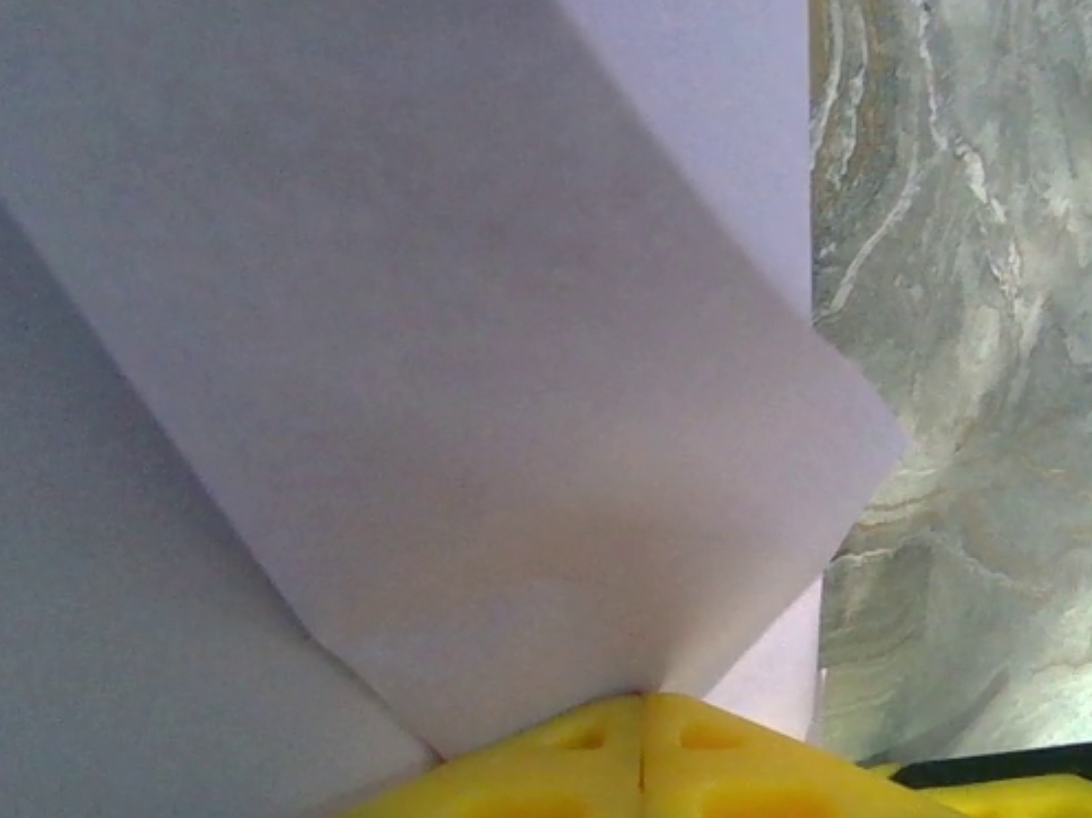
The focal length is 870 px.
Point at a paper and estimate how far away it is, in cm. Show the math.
Position in the image: (501, 404)
Edges: (147, 405), (608, 77)
Apparent span = √((608 - 147)² + (405 - 77)²) = 566 px
Real span ≈ 4.1 cm
Distance from the camera = focal length × real span / apparent span = 870 × 4.1 / 566 = 6.3 cm
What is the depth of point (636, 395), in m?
0.078
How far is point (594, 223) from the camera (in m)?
0.070
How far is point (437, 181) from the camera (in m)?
0.061
